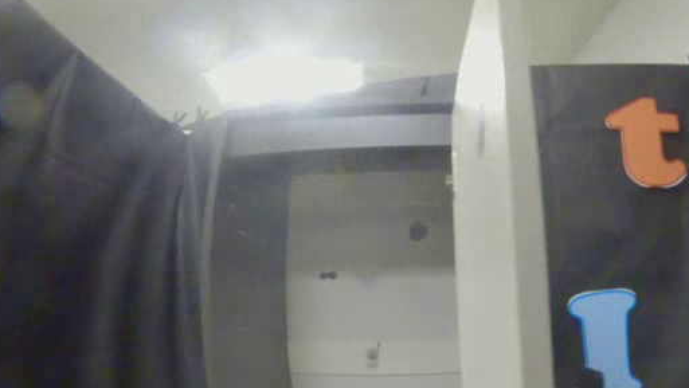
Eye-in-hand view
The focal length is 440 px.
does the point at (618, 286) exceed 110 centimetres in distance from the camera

no

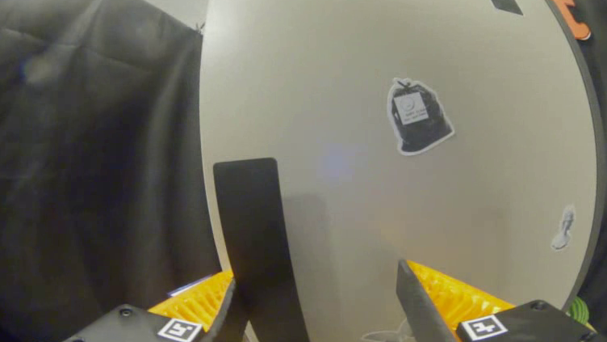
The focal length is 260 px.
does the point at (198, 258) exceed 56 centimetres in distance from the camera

yes

